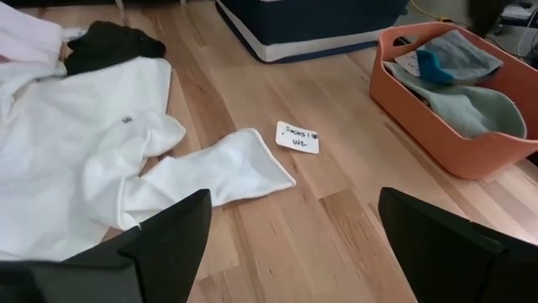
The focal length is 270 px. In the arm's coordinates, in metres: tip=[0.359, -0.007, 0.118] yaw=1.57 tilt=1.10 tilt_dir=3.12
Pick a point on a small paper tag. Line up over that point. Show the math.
Small paper tag: pixel (298, 136)
Where the gripper would land: (280, 292)
Gap right in the picture ≈ 0.023 m
Gap up in the picture ≈ 0.162 m
Picture right, in the arm's axes = (cos(yaw), sin(yaw)) = (cos(1.57), sin(1.57)) = (0.001, 1.000)
Picture up, in the arm's axes = (-sin(yaw), cos(yaw)) = (-1.000, 0.001)
Move = gap right × picture right + gap up × picture up = 0.023 × (0.001, 1.000) + 0.162 × (-1.000, 0.001) = (-0.162, 0.023) m
New position = tip + move = (0.359, -0.007) + (-0.162, 0.023) = (0.197, 0.016) m
Length of the move = √((-0.162)² + 0.023²) = 0.164 m
Lined up before the move (within 0.02 m)? 0.164 ≥ 0.02, so no
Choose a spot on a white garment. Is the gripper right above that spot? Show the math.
White garment: pixel (85, 143)
Where the gripper would land: (280, 292)
Gap right in the picture ≈ -0.192 m
Gap up in the picture ≈ 0.125 m
Picture right, in the arm's axes = (cos(yaw), sin(yaw)) = (cos(1.57), sin(1.57)) = (0.001, 1.000)
Picture up, in the arm's axes = (-sin(yaw), cos(yaw)) = (-1.000, 0.001)
Move = gap right × picture right + gap up × picture up = -0.192 × (0.001, 1.000) + 0.125 × (-1.000, 0.001) = (-0.125, -0.192) m
New position = tip + move = (0.359, -0.007) + (-0.125, -0.192) = (0.234, -0.199) m
Length of the move = √((-0.125)² + (-0.192)²) = 0.229 m
Lined up (within 0.02 m)? 0.229 ≥ 0.02, so no
